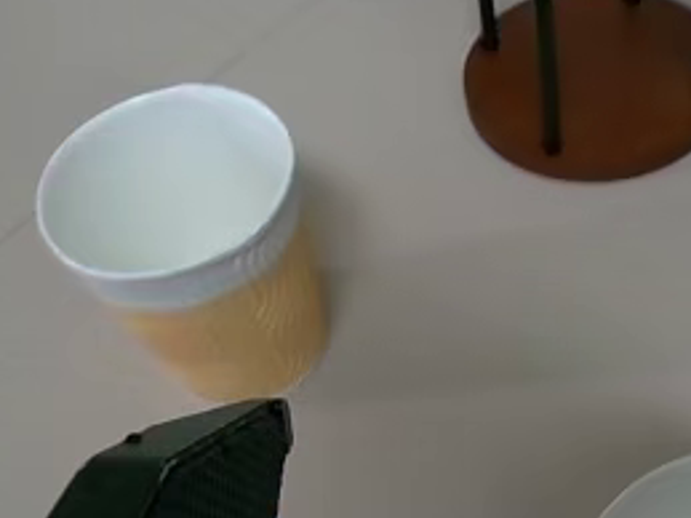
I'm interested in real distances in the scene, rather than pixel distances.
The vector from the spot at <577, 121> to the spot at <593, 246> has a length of 6 centimetres.
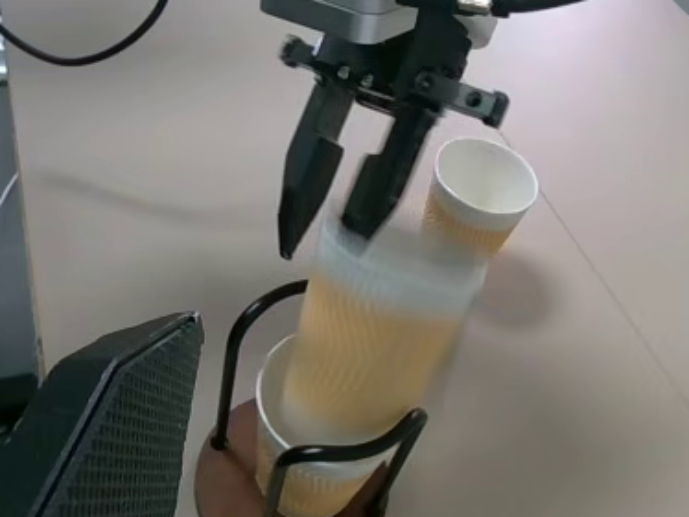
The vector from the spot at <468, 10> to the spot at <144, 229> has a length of 32 centimetres.
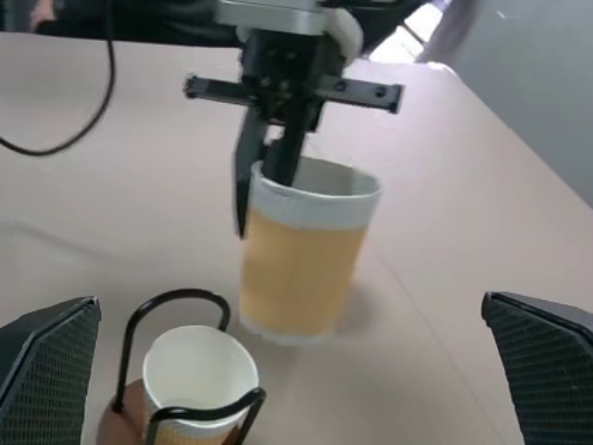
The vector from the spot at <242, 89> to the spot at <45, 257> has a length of 27 centimetres.
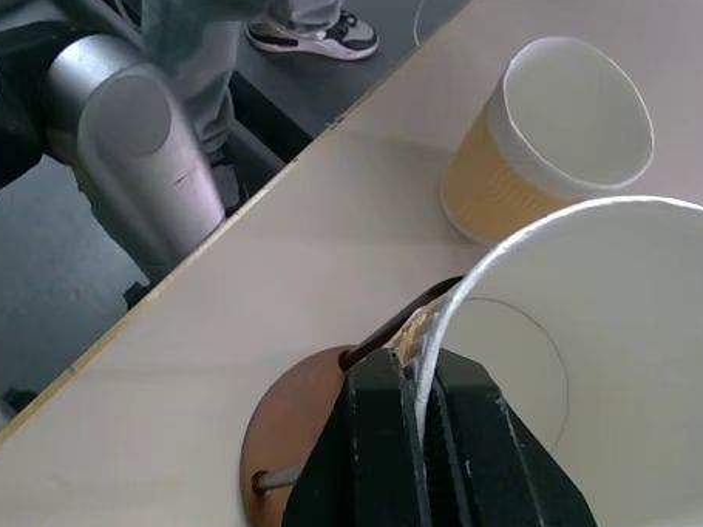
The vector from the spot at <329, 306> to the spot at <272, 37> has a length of 99 centimetres.
